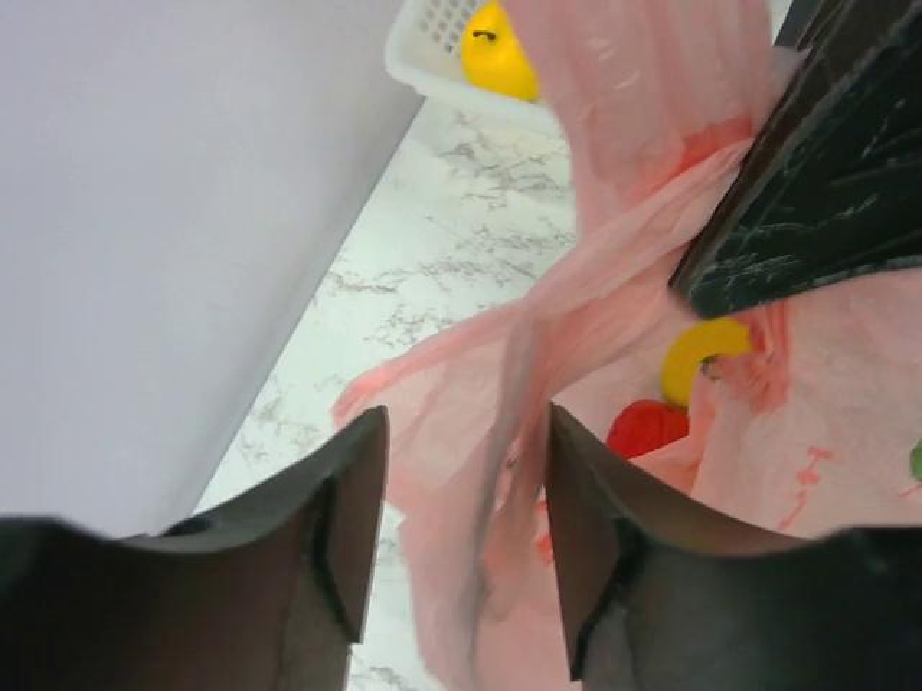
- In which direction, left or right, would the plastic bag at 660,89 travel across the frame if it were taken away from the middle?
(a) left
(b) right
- (b) right
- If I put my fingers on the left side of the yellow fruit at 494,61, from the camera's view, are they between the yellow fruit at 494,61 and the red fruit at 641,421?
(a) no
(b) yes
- (a) no
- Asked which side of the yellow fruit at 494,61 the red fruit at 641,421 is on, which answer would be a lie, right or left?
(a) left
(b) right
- (a) left
